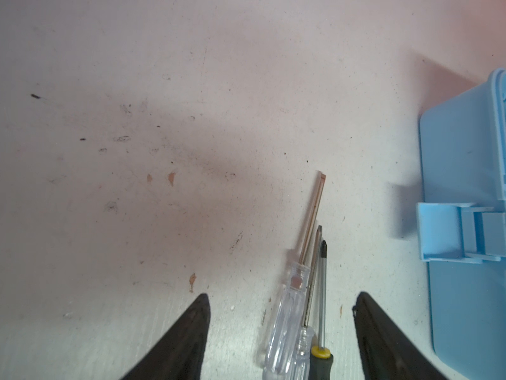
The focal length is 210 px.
Right now, the small screwdriver at (322, 358) is 4 inches from the gripper tips.
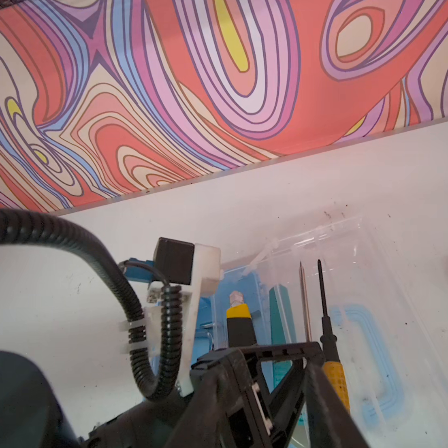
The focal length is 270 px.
Right now, the black-yellow screwdriver is 7 inches from the gripper tips.
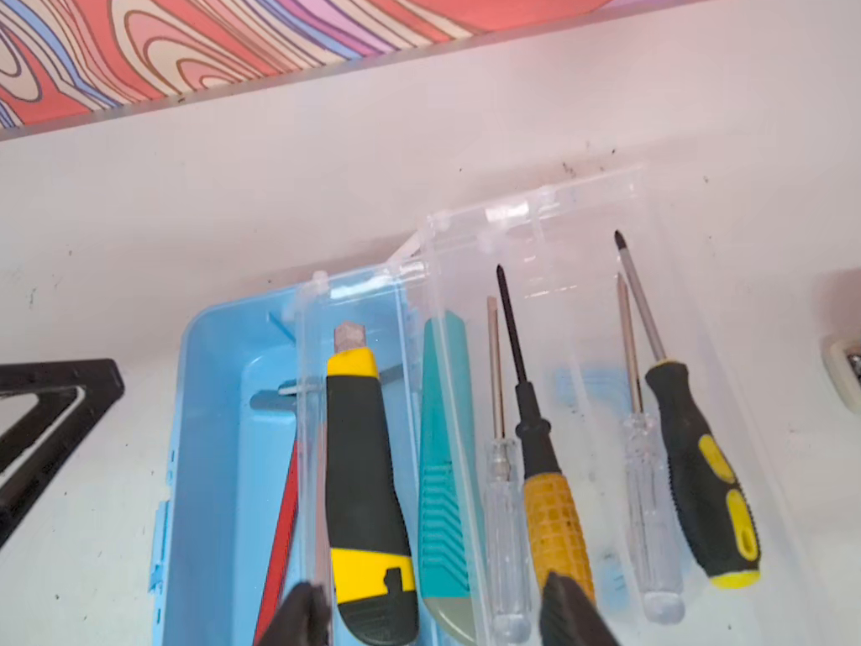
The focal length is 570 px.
Right now, the screwdriver at (710, 501) is 7 inches from the gripper tips.
